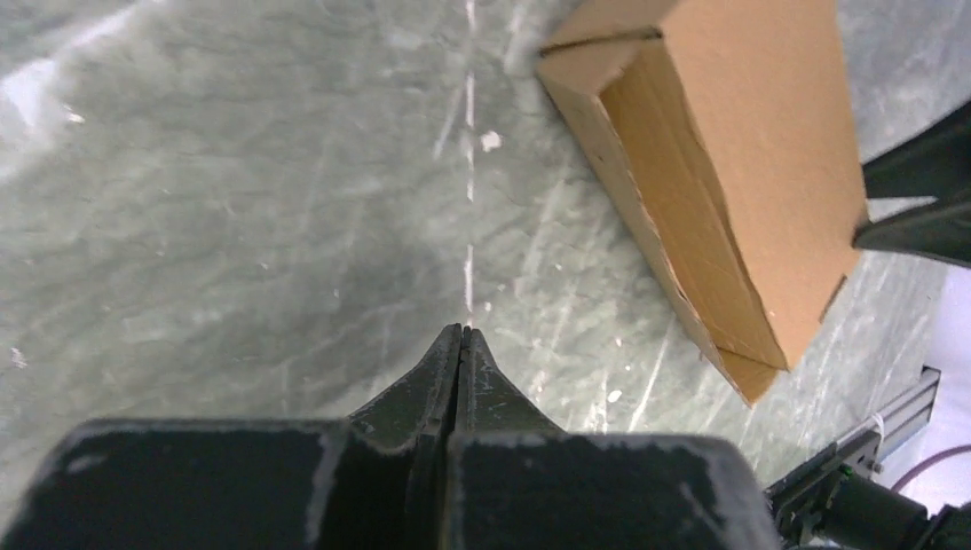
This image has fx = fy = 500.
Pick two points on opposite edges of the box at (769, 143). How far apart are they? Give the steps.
True size ≈ 10.6 cm
Edge pixels: (627, 226), (848, 98)
Size in the image = √((848 - 627)² + (226 - 98)²) = 255 px
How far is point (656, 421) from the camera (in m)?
0.27
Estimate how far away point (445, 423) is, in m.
0.08
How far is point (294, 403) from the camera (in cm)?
15.5
